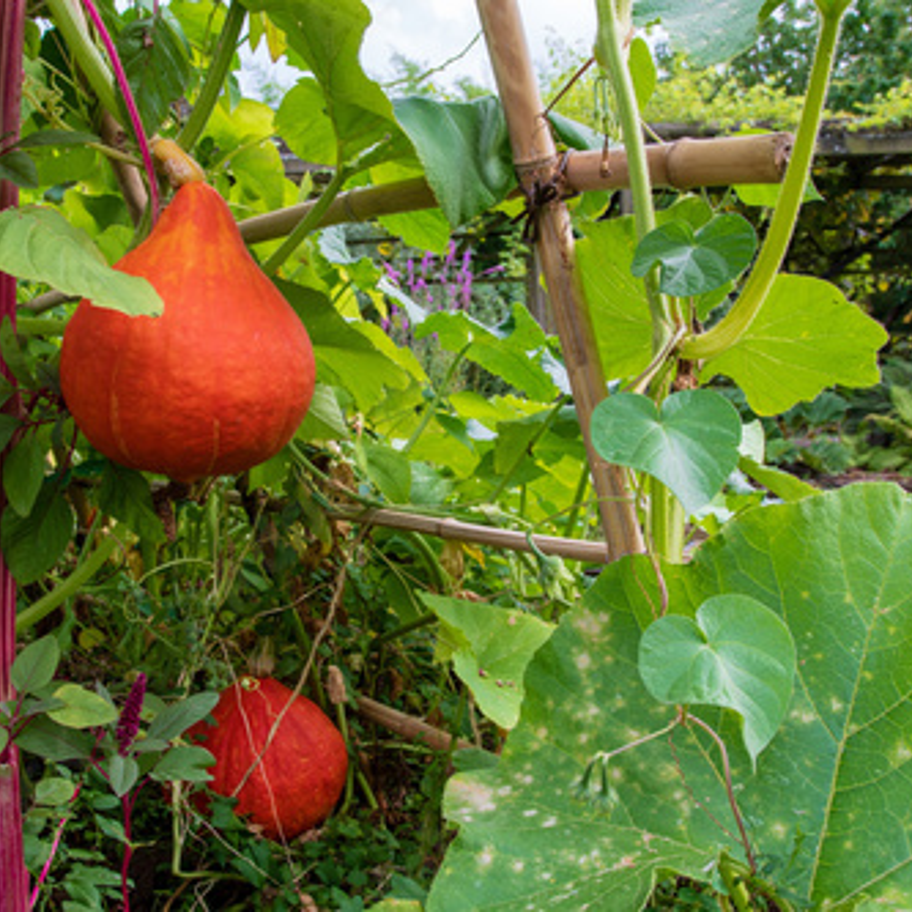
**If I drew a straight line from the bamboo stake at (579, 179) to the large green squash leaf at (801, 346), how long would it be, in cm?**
around 30.1 cm

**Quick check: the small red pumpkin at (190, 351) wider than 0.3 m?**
no

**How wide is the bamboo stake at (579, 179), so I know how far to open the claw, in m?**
around 0.023 m

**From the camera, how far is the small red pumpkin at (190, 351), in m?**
around 0.775 m

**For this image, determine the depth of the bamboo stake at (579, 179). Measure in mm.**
around 926 mm

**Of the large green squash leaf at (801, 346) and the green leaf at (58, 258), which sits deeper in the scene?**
the large green squash leaf

